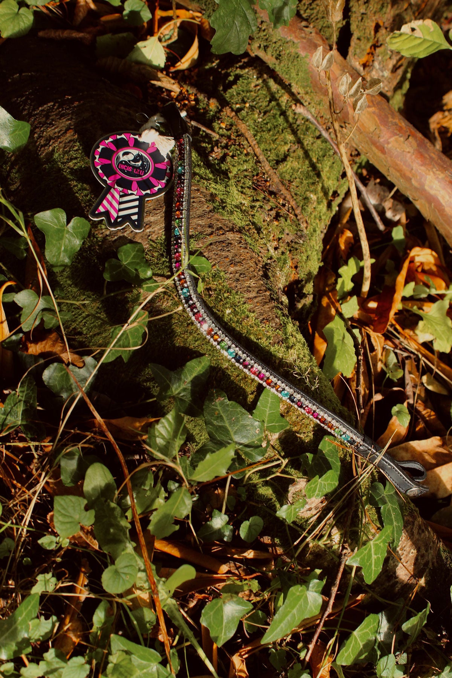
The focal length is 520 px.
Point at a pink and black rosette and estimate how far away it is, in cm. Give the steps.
Location: (128, 178)
Edges: (119, 228), (135, 132)
Span in pixels = √((135 - 119)² + (228 - 132)²) = 97 px
Physical span ≈ 8.6 cm
Distance = focal length × physical span / span in pixels = 520 × 8.6 / 97 = 46.1 cm
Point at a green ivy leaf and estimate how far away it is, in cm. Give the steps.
Location: (233, 426)
Edges: (206, 398), (263, 455)
Span in pixels = √((263 - 206)² + (455 - 398)²) = 81 px
Physical span ≈ 6.3 cm
Distance = focal length × physical span / span in pixels = 520 × 6.3 / 81 = 40.4 cm
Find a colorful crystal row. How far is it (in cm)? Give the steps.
Location: (215, 329)
Edges: (177, 137), (350, 443)
Span in pixels = √((350 - 177)² + (443 - 137)²) = 352 px
Physical span ≈ 29.3 cm
Distance = focal length × physical span / span in pixels = 520 × 29.3 / 352 = 43.3 cm
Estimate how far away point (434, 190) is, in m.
0.619
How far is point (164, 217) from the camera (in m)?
0.477
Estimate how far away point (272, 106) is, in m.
0.601
